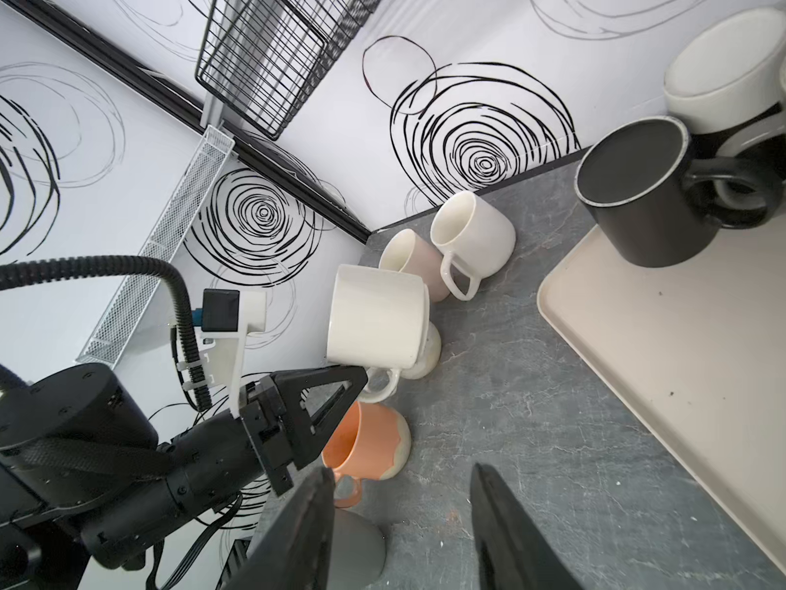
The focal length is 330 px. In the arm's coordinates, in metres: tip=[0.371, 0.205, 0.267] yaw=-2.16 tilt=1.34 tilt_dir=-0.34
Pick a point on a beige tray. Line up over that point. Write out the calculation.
Beige tray: pixel (734, 345)
Where the gripper would land: (676, 562)
Gap right in the picture ≈ 0.098 m
Gap up in the picture ≈ 0.110 m
Picture right, in the arm's axes = (cos(yaw), sin(yaw)) = (cos(-2.16), sin(-2.16)) = (-0.556, -0.831)
Picture up, in the arm's axes = (-sin(yaw), cos(yaw)) = (0.831, -0.556)
Move = gap right × picture right + gap up × picture up = 0.098 × (-0.556, -0.831) + 0.110 × (0.831, -0.556) = (0.037, -0.143) m
Goal = tip + move = (0.371, 0.205) + (0.037, -0.143) = (0.408, 0.062) m
Length of the move = √(0.037² + (-0.143)²) = 0.148 m
Already lined up (within 0.02 m)? 0.148 ≥ 0.02, so no
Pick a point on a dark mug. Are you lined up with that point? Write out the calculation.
Dark mug: pixel (649, 203)
Where the gripper would land: (676, 562)
Gap right in the picture ≈ 0.106 m, ignoring height (the point only appears left of the landing spot because of the viewpoint)
Gap up in the picture ≈ 0.187 m
Picture right, in the arm's axes = (cos(yaw), sin(yaw)) = (cos(-2.16), sin(-2.16)) = (-0.556, -0.831)
Picture up, in the arm's axes = (-sin(yaw), cos(yaw)) = (0.831, -0.556)
Move = gap right × picture right + gap up × picture up = 0.106 × (-0.556, -0.831) + 0.187 × (0.831, -0.556) = (0.096, -0.192) m
Goal = tip + move = (0.371, 0.205) + (0.096, -0.192) = (0.467, 0.013) m
Length of the move = √(0.096² + (-0.192)²) = 0.215 m
Lined up (within 0.02 m)? 0.215 ≥ 0.02, so no
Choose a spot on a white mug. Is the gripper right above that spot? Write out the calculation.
White mug: pixel (472, 232)
Where the gripper would land: (676, 562)
Gap right in the picture ≈ -0.043 m
Gap up in the picture ≈ 0.308 m
Picture right, in the arm's axes = (cos(yaw), sin(yaw)) = (cos(-2.16), sin(-2.16)) = (-0.556, -0.831)
Picture up, in the arm's axes = (-sin(yaw), cos(yaw)) = (0.831, -0.556)
Move = gap right × picture right + gap up × picture up = -0.043 × (-0.556, -0.831) + 0.308 × (0.831, -0.556) = (0.280, -0.136) m
Goal = tip + move = (0.371, 0.205) + (0.280, -0.136) = (0.651, 0.069) m
Length of the move = √(0.280² + (-0.136)²) = 0.311 m
Lined up (within 0.02 m)? 0.311 ≥ 0.02, so no
